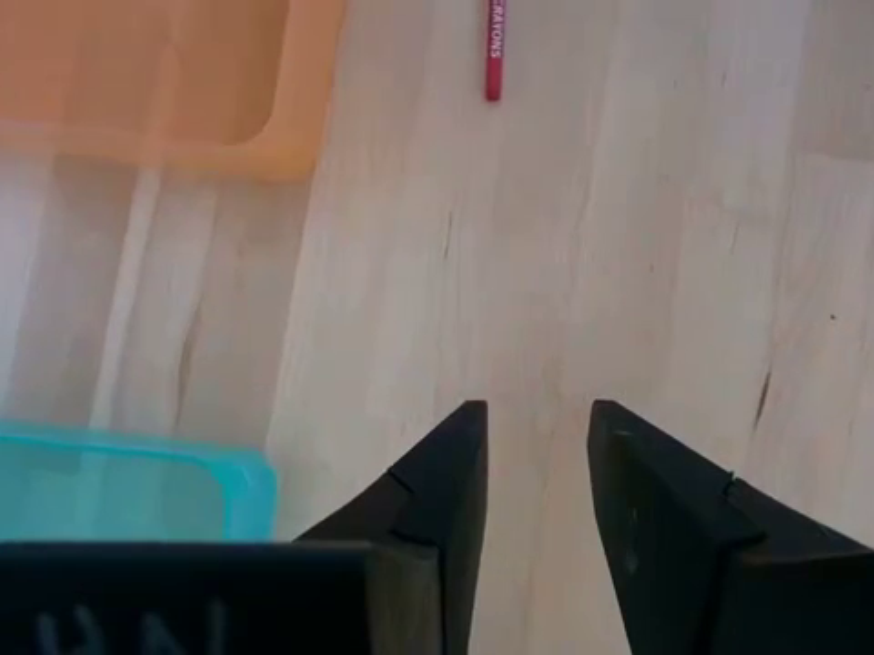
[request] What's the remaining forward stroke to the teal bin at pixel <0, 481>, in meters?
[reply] 0.160 m.
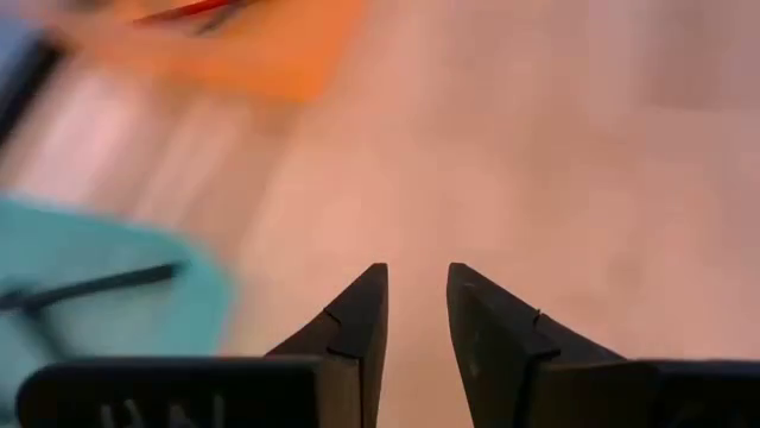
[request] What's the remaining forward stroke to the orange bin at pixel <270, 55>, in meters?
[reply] 0.245 m.
